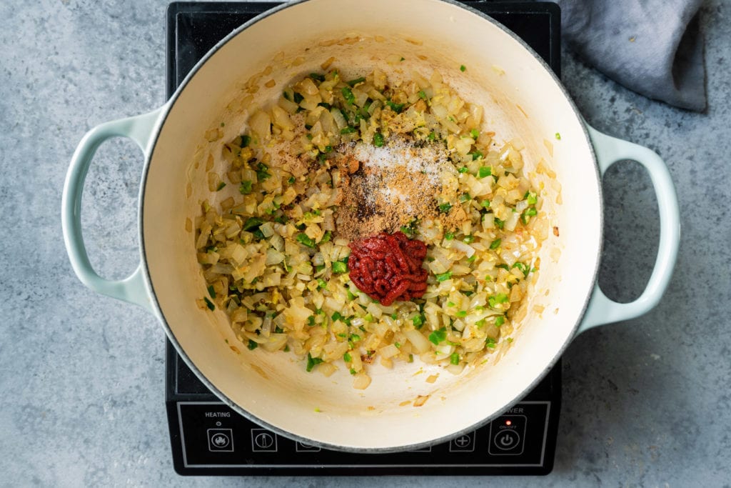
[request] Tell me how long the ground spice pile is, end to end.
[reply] 0.082 m
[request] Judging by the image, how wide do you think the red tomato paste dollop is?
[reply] 0.049 m
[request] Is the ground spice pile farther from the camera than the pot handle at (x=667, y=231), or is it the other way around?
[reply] The ground spice pile
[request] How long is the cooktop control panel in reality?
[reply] 0.247 m
